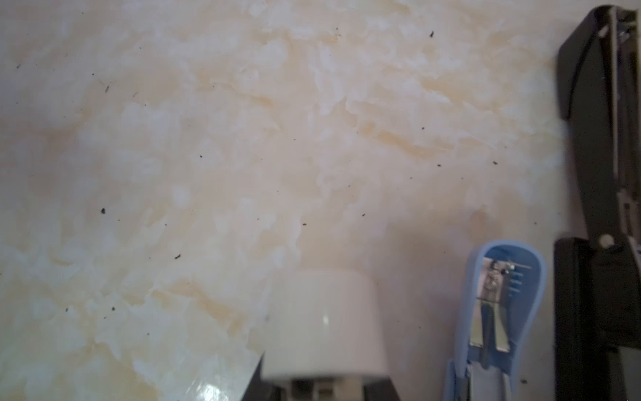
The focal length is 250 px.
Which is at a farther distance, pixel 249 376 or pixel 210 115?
pixel 210 115

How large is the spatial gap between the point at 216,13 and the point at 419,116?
0.627ft

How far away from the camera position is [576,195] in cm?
14.4

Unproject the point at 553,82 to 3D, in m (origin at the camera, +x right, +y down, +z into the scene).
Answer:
(0.158, -0.075, 0.170)

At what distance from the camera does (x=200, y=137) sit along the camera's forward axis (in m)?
0.17

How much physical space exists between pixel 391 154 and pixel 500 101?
0.08 metres

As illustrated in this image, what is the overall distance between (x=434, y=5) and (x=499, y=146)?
0.405 ft

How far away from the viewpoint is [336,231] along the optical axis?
0.481 ft

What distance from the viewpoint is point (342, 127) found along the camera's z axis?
0.556 feet

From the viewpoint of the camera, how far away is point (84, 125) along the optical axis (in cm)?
18.5

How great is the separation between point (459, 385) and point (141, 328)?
0.17 metres

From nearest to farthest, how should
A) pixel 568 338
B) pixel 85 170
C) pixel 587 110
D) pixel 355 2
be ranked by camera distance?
pixel 568 338 → pixel 587 110 → pixel 85 170 → pixel 355 2

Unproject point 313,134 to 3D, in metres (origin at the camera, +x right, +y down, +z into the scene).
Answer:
(-0.005, -0.042, 0.169)

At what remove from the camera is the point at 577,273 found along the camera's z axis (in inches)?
4.82

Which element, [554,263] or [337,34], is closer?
[554,263]

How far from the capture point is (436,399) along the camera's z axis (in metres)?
0.12

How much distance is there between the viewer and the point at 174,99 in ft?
0.61
